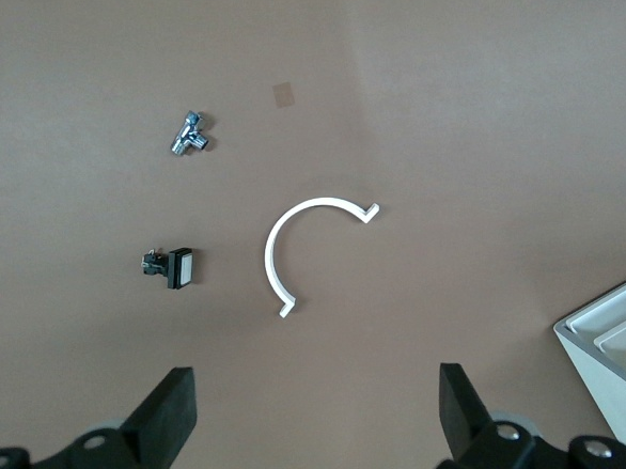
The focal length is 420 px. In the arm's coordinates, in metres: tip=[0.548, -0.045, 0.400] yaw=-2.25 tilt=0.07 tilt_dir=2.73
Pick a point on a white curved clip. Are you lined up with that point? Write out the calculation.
White curved clip: at (333, 202)
Where the gripper would land: (332, 218)
Error right in the picture ~ 0.002 m
Error up in the picture ~ 0.022 m
Picture right, in the arm's axes = (cos(yaw), sin(yaw)) = (cos(-2.25), sin(-2.25)) = (-0.628, -0.778)
Picture up, in the arm's axes = (-sin(yaw), cos(yaw)) = (0.778, -0.628)
Move = error right * picture right + error up * picture up = 0.002 * (-0.628, -0.778) + 0.022 * (0.778, -0.628) = (0.016, -0.015) m
Target = tip + move = (0.548, -0.045) + (0.016, -0.015) = (0.564, -0.060) m
Distance to move = sqrt(0.016**2 + (-0.015)**2) = 0.022 m
Lined up (within 0.02 m)? 0.022 >= 0.02, so no
